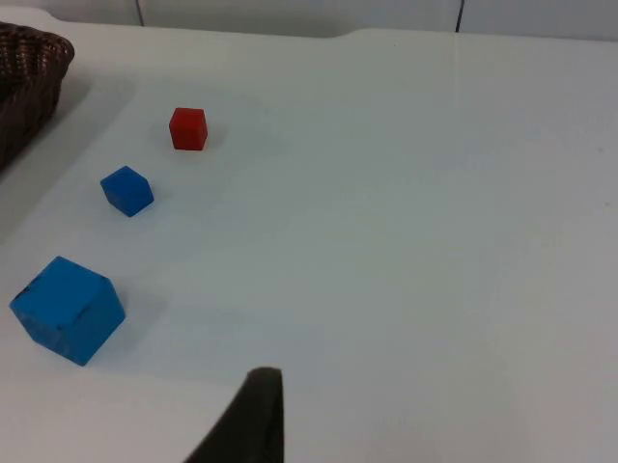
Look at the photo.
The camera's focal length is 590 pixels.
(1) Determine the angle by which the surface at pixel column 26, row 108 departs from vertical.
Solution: 20 deg
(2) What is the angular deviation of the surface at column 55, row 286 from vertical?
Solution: 89 deg
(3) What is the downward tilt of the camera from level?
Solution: 48 deg
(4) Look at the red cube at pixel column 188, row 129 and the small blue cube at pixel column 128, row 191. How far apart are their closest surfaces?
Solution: 6.7 centimeters
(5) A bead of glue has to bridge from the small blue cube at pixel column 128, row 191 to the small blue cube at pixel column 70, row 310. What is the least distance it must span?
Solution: 9.4 centimeters
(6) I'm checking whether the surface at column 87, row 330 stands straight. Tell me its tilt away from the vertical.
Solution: 1 deg
